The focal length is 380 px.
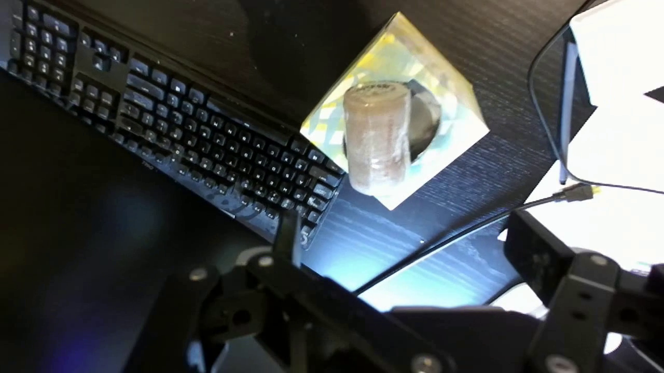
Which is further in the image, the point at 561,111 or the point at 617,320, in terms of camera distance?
the point at 561,111

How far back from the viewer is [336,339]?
8.2 centimetres

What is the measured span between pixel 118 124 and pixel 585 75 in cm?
52.5

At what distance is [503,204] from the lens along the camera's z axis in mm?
472

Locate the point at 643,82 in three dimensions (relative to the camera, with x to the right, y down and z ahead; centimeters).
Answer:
(30.1, -10.2, 37.1)

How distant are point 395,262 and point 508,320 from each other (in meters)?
0.464

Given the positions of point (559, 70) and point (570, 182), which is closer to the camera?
point (559, 70)

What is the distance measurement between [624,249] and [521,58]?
27.7 centimetres

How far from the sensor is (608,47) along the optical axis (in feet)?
1.187

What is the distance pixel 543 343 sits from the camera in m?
0.075

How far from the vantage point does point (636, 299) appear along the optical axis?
11.0cm

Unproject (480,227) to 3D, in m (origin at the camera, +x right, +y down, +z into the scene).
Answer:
(0.187, 0.052, 0.488)

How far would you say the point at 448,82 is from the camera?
30.8 centimetres

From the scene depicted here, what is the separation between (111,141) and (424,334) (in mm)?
431

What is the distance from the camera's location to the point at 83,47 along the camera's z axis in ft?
1.448

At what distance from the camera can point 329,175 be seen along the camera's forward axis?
459mm
